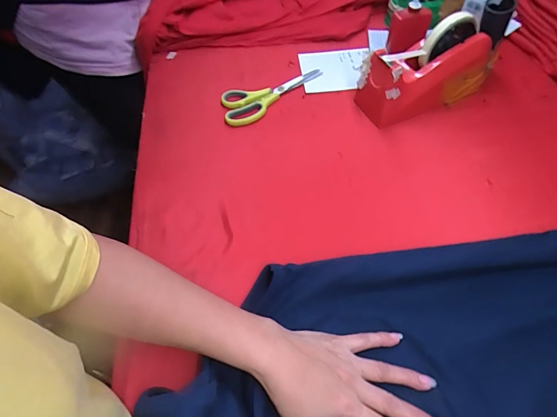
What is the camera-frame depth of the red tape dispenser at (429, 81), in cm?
52.0
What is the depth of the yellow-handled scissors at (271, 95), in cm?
57.8
